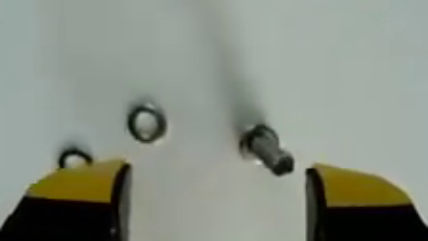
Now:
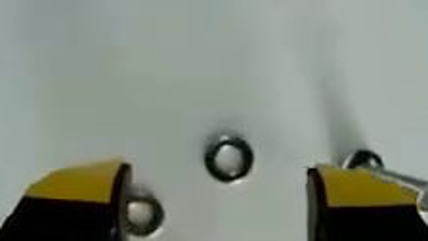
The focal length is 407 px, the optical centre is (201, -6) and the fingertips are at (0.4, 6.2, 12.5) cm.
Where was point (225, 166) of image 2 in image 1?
[142, 129]
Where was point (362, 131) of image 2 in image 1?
[262, 108]
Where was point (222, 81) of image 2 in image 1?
[142, 59]
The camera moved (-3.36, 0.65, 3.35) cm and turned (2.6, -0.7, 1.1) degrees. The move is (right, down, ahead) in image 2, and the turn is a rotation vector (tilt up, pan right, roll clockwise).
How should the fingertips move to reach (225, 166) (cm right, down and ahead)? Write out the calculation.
Same point in image 1: (142, 129)
Lens distortion: significant, but it mostly cancels in the depth
Without the rotation = (142, 129) rotated by (-2.6, 0.7, -1.1) degrees = (149, 151)
Parallax in x = 149 - 225 = -76 px
Pixels from centre = 149 - 201 = -52 px
Depth = (focal length · move right - pixels from centre · move ahead) / parallax = (407 · (-3.36) - (-52) · 3.35) / (-76) = (-1367.52 - (-174.2)) / (-76) = -1193.32 / (-76) = 15.7 cm
Right of the camera ≈ 1.0 cm
Down from the camera ≈ 7.2 cm
From the fingertips = (right, down, depth) - fingertips = (1.0, 7.2, 15.7) - (0.4, 6.2, 12.5) = (0.6, 1.0, 3.2) cm
Between the fingers? no
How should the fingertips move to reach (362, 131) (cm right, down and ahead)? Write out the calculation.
Same point in image 1: (262, 108)
Lens distortion: too large to triangulate
Depth ≈ 15.4 cm
Right of the camera ≈ 6.7 cm
Down from the camera ≈ 5.7 cm
From the fingertips = (right, down, depth) - fingertips = (6.7, 5.7, 15.4) - (0.4, 6.2, 12.5) = (6.3, -0.5, 2.9) cm
Between the fingers? no
